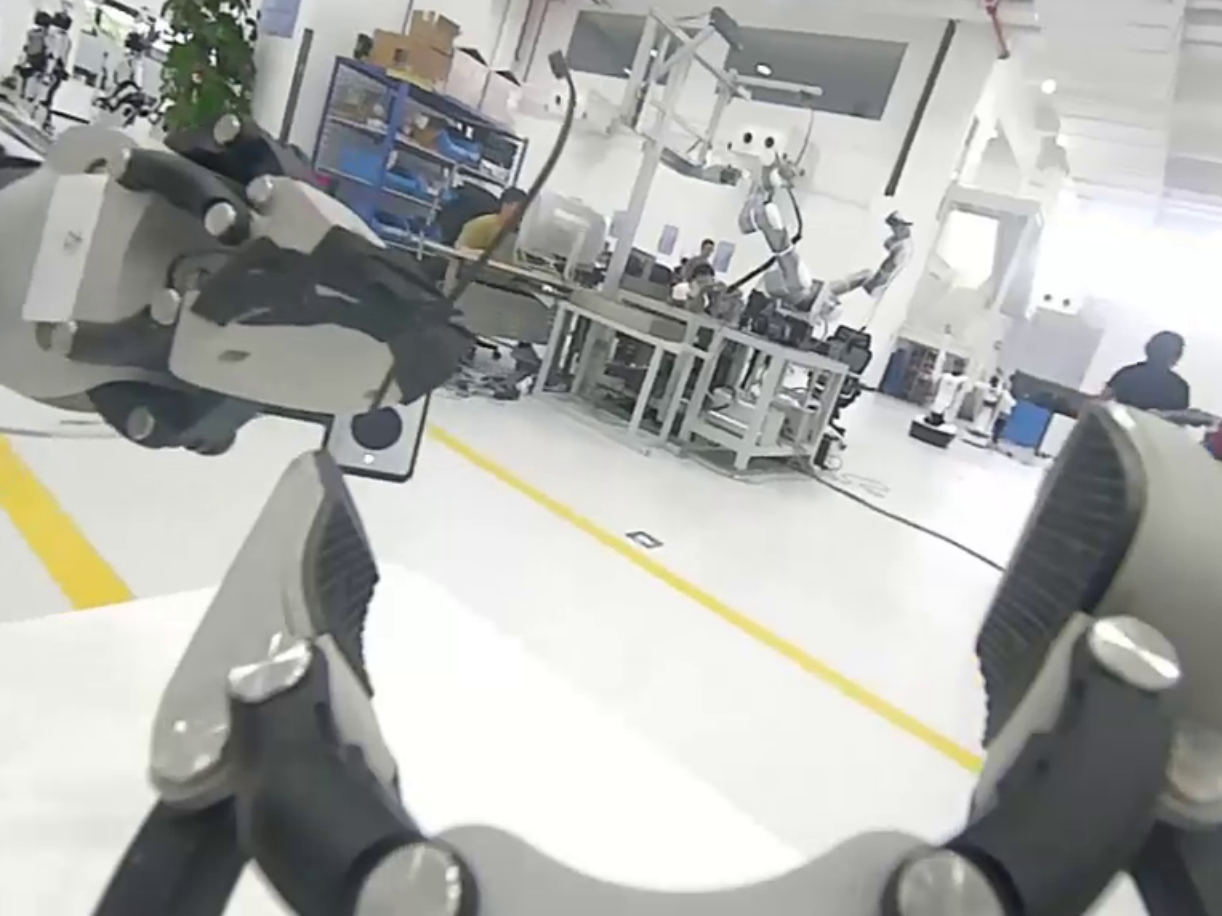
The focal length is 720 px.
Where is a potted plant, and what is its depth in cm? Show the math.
Location: (209, 72)
Edges: (169, 48), (254, 50)
Size in pixels = sqrt((254 - 169)**2 + (50 - 48)**2) = 85 px
Physical size ~ 50.2 cm
Depth = focal length * physical size / size in pixels = 720 * 50.2 / 85 = 425.2 cm
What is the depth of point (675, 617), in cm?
224.3
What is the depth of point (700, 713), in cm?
179.1
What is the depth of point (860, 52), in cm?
659.5
